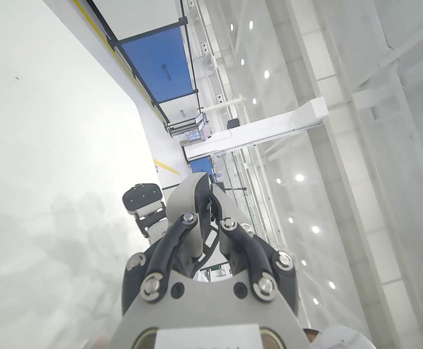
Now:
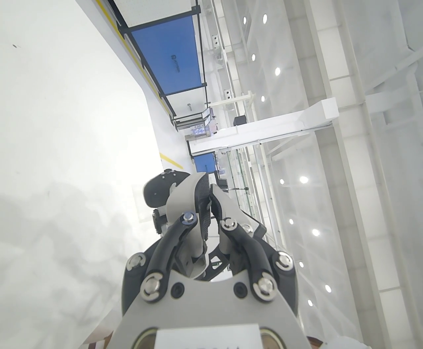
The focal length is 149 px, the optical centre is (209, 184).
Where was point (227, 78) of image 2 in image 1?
[218, 83]
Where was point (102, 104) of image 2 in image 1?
[97, 118]
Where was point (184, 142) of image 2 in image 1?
[180, 148]
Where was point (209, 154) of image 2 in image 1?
[204, 158]
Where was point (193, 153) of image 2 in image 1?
[188, 158]
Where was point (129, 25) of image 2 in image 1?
[118, 39]
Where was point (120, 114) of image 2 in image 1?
[114, 126]
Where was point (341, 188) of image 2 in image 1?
[337, 184]
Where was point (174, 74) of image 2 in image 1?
[166, 83]
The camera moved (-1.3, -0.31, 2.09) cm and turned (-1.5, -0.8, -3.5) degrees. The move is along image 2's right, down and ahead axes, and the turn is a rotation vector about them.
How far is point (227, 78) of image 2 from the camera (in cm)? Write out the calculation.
In image 1: (218, 83)
Lens distortion: small
Corrected for the turn = (218, 83) rotated by (1.5, 0.8, 3.5) degrees = (227, 78)
Shift in x = 227 - 227 = 0 px, too small to triangulate
Depth ~ 488.9 cm
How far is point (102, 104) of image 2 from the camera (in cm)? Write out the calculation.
In image 1: (97, 118)
Lens distortion: small
Corrected for the turn = (97, 118) rotated by (1.5, 0.8, 3.5) degrees = (103, 107)
Shift in y = 107 - 104 = 3 px, too small to triangulate
Depth ~ 31.3 cm
